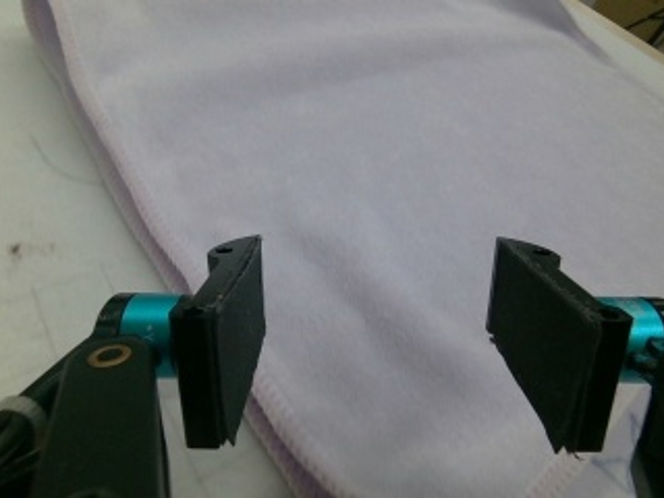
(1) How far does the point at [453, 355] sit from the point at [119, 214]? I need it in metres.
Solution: Best guess: 0.13 metres.
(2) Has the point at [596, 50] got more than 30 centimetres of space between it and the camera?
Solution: yes
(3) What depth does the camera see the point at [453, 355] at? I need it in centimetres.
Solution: Depth: 16 centimetres.
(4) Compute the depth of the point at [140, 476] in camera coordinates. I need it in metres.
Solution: Roughly 0.05 metres from the viewpoint.
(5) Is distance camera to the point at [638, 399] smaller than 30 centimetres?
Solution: yes
